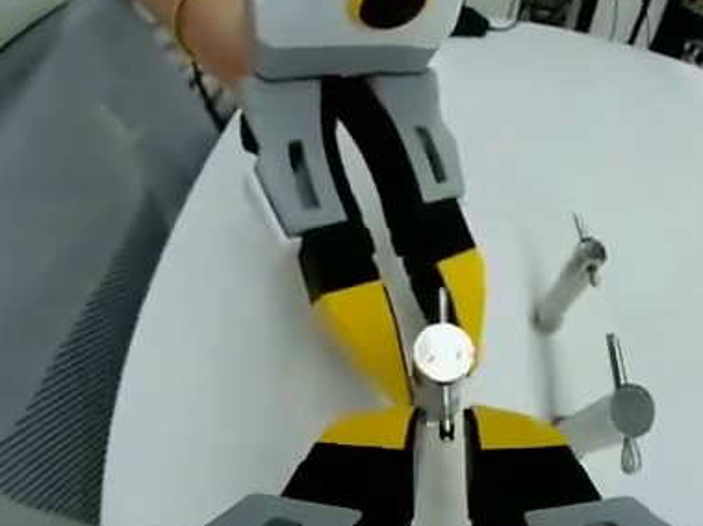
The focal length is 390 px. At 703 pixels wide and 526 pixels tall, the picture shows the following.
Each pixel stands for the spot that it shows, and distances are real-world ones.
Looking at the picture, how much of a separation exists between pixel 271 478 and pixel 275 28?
177 mm

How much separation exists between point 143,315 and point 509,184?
0.810ft

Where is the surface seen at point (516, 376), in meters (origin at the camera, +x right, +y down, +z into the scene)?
(0.077, 0.057, 0.173)

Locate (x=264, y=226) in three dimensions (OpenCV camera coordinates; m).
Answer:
(-0.054, -0.021, 0.238)

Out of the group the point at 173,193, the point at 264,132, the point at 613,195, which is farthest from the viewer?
the point at 173,193

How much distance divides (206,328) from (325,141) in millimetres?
121

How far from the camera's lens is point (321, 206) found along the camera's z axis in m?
0.13

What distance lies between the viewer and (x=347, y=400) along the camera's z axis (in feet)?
0.57

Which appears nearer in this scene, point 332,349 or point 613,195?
point 332,349

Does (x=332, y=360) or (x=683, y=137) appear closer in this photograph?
(x=332, y=360)

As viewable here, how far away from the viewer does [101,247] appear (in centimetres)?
22.2

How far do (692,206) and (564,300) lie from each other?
195mm

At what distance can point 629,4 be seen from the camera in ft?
4.03

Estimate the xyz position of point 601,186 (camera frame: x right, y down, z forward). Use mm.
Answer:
(181, -55, 241)

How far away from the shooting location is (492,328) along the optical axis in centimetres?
18.9

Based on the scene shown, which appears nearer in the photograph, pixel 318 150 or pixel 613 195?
pixel 318 150

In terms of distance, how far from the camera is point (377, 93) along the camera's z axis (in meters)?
0.15

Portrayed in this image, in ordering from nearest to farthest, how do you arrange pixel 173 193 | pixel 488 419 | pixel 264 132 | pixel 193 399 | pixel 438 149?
1. pixel 488 419
2. pixel 264 132
3. pixel 438 149
4. pixel 193 399
5. pixel 173 193

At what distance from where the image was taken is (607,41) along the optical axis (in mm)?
404

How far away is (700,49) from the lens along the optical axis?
4.154 feet

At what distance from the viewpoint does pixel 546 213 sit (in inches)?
9.02

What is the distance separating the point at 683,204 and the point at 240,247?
12.87 inches

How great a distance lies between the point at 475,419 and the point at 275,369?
4.37 inches
